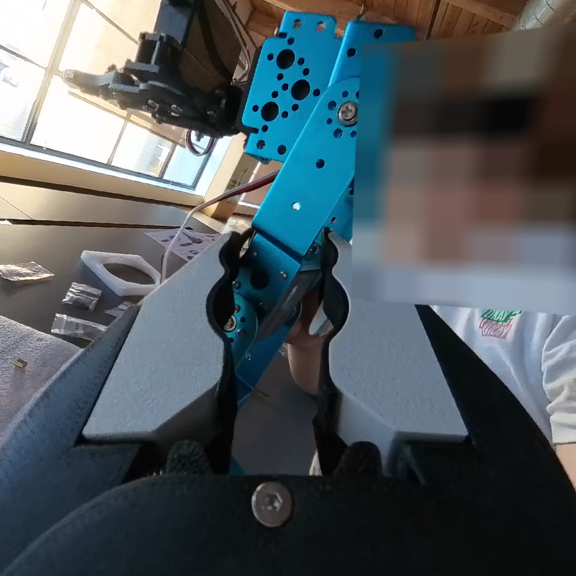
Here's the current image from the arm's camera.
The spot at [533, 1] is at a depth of 72.1 in.
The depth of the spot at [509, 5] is 92.9 in.
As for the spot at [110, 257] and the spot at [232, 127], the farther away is the spot at [110, 257].
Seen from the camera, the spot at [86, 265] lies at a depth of 21.7 in.
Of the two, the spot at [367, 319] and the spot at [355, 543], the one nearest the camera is the spot at [355, 543].
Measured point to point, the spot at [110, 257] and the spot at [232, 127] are 20.3 in apart.
